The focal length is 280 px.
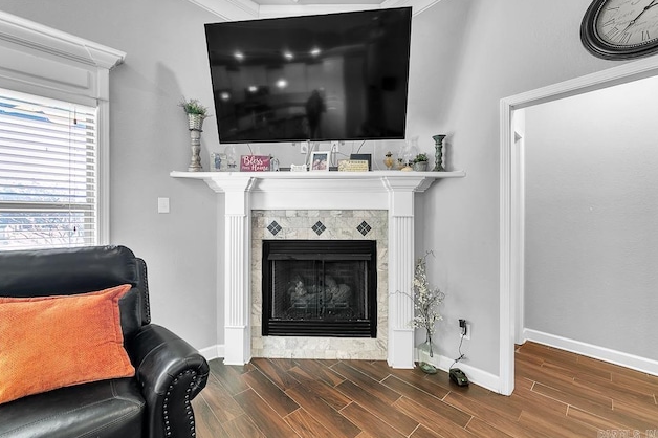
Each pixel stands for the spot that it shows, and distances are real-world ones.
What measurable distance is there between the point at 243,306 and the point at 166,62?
2024 mm

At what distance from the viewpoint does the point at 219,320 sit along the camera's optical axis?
2.45m

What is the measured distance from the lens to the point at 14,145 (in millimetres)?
1628

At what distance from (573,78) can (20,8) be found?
324 cm

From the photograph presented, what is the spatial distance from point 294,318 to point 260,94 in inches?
73.1

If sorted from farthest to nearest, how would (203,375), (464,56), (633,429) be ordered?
(464,56) → (633,429) → (203,375)

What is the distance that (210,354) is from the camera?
238cm

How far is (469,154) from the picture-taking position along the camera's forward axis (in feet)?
6.92

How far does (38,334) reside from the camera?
3.72 feet

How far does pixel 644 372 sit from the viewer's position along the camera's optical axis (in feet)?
7.27

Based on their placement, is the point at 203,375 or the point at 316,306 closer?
the point at 203,375

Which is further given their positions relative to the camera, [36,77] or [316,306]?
[316,306]

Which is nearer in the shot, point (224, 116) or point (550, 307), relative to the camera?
point (224, 116)

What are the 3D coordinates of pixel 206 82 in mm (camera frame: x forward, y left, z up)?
(2383, 1042, 1165)

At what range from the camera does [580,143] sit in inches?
101

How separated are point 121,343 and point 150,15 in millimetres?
2280

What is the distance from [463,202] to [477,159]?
33cm

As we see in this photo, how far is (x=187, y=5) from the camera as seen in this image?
226 centimetres

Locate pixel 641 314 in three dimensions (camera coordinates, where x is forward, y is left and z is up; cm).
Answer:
(226, -251, -77)

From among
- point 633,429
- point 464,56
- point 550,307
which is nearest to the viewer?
point 633,429

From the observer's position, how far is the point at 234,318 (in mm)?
2297

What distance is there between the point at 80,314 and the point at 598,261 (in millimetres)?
3653

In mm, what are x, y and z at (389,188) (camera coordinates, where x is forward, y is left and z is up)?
(2260, -484, 248)
